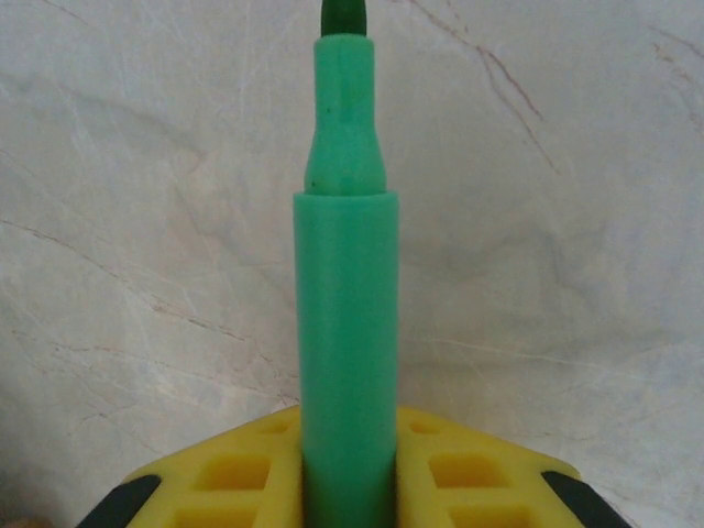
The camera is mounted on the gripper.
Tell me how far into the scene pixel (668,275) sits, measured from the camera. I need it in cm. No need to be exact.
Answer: 8
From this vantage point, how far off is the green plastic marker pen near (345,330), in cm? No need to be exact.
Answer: 6
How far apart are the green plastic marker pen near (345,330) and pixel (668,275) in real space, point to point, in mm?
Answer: 60
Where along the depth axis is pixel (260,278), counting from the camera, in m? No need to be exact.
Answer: 0.10
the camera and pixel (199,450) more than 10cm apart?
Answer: No.
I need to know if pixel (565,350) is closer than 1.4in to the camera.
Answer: No.
